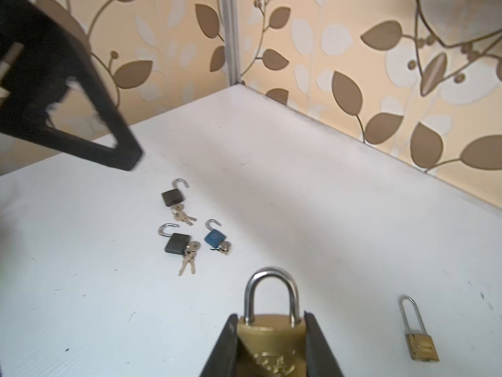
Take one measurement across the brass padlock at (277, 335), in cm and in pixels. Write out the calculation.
Physical span ≈ 2.4 cm
Endpoints: (237, 335), (305, 335)
Apparent span = 305 − 237 = 68 px
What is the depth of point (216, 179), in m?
0.477
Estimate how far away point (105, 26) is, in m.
0.521
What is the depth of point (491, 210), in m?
0.452
